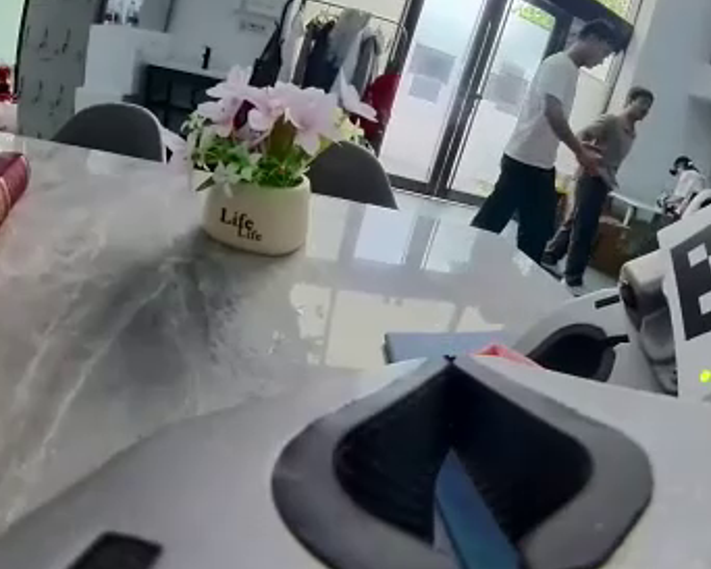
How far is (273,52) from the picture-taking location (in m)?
2.18

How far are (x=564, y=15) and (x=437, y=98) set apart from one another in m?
1.76

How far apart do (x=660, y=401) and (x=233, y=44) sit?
3152 mm

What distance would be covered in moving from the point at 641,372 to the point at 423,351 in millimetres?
178

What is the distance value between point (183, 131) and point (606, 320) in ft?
1.27

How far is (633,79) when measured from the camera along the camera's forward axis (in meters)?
2.00

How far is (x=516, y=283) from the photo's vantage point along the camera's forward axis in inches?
16.52

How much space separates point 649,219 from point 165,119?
16.548 feet

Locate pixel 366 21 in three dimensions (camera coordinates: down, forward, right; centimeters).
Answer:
(-204.2, 195.8, -2.7)

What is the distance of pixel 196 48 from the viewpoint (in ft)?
7.24

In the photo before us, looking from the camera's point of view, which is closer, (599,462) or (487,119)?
(599,462)

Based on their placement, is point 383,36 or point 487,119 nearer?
point 383,36

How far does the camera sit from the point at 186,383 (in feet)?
0.71

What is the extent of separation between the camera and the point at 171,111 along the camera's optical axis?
7.906 ft

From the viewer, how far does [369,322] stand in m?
0.31

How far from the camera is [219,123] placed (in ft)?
0.89

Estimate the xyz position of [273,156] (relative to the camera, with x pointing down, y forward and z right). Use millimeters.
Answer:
(-131, 321, -92)

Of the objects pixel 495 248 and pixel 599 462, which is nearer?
pixel 599 462

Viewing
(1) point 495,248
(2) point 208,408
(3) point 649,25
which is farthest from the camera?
(3) point 649,25

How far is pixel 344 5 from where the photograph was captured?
2.21m

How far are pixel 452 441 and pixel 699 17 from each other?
5.13m

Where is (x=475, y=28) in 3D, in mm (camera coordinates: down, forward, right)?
(-2474, 2225, 1048)

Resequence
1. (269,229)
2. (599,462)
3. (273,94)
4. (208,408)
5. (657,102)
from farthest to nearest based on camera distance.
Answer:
(657,102), (269,229), (273,94), (208,408), (599,462)
